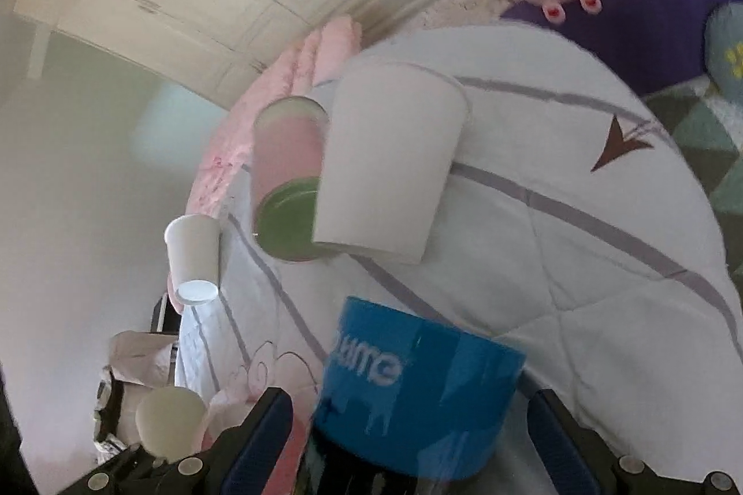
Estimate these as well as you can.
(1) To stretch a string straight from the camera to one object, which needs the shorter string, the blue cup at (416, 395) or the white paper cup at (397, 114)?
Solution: the blue cup
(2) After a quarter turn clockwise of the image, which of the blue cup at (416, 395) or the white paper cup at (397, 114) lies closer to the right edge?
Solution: the white paper cup
